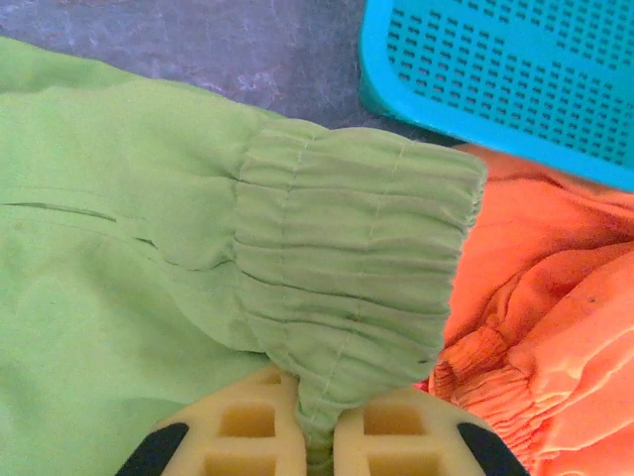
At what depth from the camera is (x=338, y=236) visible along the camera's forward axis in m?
0.066

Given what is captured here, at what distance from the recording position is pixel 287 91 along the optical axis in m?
0.272

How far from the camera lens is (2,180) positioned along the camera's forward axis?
0.524ft

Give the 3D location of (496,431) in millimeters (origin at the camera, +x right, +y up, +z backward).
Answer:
(97, -109, -213)

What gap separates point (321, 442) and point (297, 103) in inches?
9.69

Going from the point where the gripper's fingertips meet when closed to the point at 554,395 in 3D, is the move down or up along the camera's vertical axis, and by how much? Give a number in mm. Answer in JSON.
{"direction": "down", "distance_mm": 51}

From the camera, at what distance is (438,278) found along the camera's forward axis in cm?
6.4

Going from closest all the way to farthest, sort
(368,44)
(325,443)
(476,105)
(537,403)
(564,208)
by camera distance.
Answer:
(325,443) < (368,44) < (537,403) < (564,208) < (476,105)

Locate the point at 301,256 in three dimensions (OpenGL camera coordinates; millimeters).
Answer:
(-3, -4, -69)

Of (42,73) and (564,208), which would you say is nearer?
(42,73)

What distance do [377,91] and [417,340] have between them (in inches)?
5.53

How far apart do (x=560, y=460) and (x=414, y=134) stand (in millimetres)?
239

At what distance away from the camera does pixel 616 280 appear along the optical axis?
210 mm

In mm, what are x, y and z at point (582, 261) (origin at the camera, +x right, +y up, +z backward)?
(171, -17, -251)

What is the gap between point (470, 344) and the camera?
0.791 ft

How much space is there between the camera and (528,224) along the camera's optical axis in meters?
0.252

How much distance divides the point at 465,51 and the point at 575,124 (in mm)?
124

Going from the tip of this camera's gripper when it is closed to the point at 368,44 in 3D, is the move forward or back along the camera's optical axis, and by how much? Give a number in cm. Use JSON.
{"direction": "forward", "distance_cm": 8.2}

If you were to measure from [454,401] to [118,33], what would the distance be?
302mm

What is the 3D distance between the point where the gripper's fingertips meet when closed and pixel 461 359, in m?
0.173

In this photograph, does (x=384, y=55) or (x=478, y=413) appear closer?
(x=384, y=55)

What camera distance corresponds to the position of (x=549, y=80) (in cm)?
32.9

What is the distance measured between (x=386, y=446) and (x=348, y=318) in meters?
0.021

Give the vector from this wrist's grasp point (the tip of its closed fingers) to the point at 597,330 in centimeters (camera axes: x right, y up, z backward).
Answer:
(14.6, -1.6, -11.0)

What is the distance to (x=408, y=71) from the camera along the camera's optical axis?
0.292 m

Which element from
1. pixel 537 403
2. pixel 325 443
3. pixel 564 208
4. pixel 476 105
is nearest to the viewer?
pixel 325 443

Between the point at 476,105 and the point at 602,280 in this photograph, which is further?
the point at 476,105
